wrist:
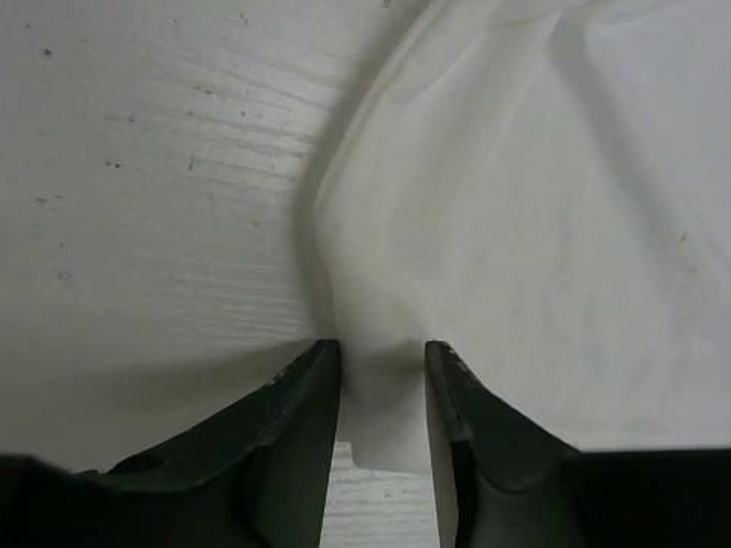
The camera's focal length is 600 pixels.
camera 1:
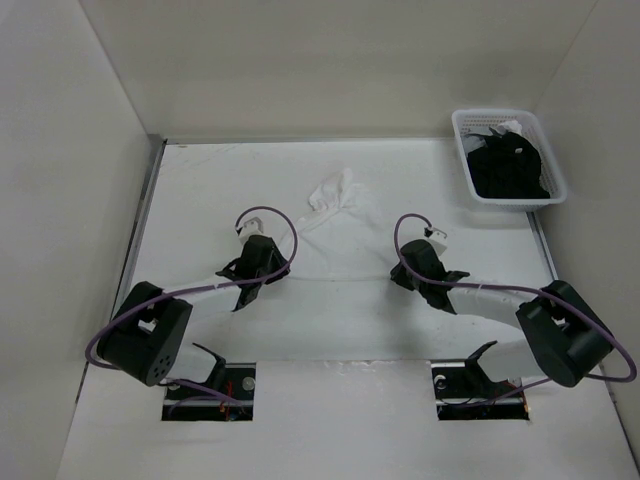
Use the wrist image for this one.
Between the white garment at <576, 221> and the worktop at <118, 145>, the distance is 13 cm.
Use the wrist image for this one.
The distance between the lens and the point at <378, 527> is 17 cm.
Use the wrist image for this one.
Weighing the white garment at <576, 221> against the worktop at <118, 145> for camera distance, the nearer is the worktop.
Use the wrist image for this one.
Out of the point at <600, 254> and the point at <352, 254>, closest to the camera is the point at <352, 254>.
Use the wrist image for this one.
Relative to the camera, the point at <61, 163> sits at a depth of 13 cm.
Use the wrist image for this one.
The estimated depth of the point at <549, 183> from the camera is 17 cm.
